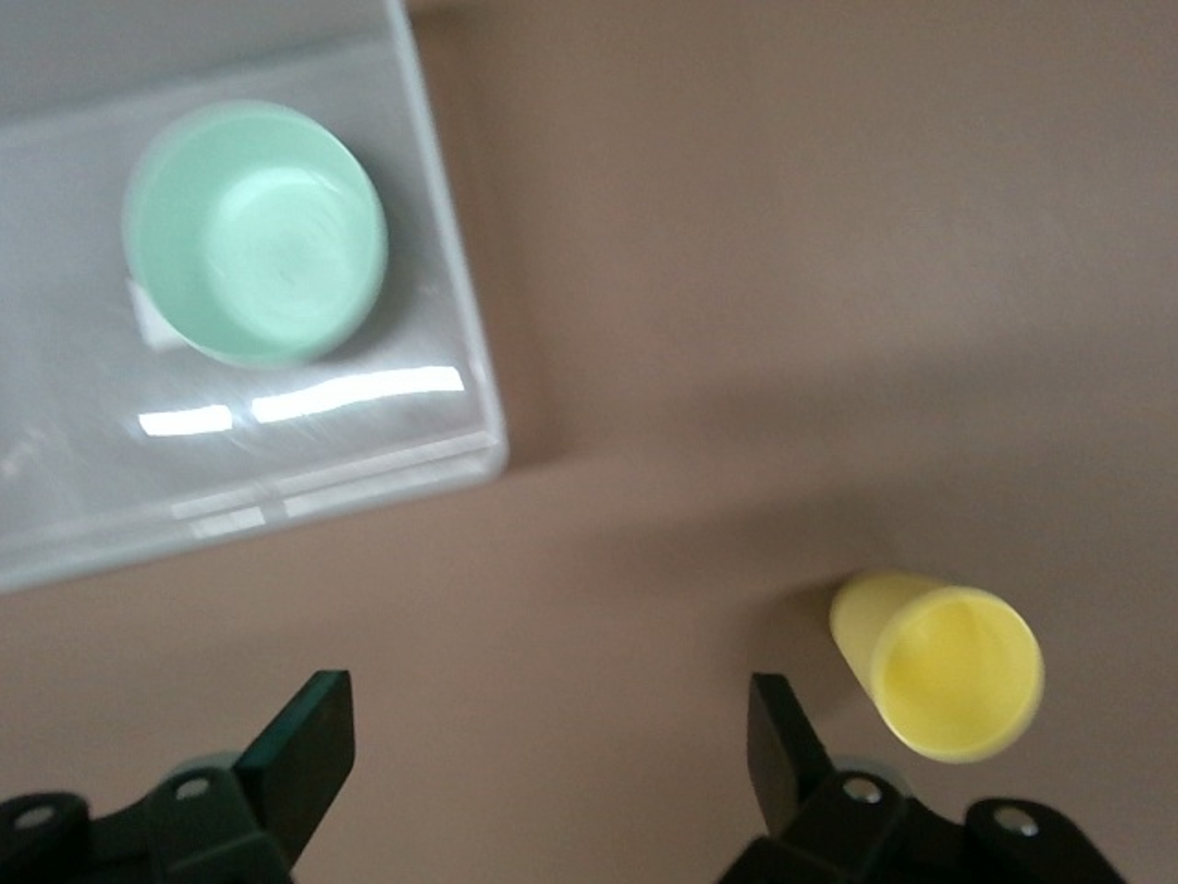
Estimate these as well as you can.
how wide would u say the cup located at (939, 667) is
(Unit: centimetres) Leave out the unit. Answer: 7.4
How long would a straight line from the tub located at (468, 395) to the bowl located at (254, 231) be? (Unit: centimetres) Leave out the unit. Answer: 14.2
